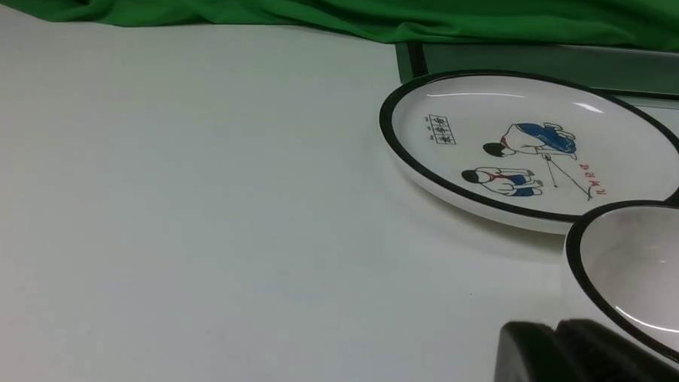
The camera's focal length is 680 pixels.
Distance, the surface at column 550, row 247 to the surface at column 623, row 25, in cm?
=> Estimated: 34.0 cm.
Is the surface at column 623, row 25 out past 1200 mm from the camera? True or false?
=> false
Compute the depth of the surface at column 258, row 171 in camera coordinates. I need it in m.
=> Depth: 0.428 m.
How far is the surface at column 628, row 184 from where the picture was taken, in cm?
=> I'd estimate 43.9 cm.
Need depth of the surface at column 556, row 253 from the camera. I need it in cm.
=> 38.6 cm from the camera.
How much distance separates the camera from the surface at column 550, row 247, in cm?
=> 39.1 cm, roughly.
